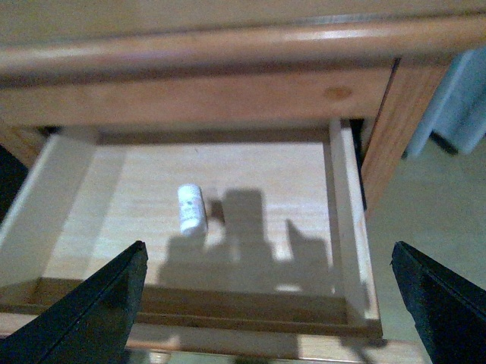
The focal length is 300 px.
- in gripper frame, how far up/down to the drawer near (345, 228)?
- Down 10.9 cm.
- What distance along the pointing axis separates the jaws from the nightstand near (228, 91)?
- Approximately 16.7 cm.
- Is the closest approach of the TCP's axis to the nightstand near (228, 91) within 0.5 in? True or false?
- False.
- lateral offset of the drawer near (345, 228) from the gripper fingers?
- Right 8.9 cm.
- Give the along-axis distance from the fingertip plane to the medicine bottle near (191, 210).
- Approximately 18.8 cm.
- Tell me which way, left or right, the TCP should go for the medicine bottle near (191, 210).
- Left.
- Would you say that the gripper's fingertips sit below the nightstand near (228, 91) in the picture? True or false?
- True.
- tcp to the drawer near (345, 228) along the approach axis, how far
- Approximately 15.2 cm.
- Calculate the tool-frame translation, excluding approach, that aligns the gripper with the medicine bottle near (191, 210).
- Left 6.3 cm, then down 11.3 cm.
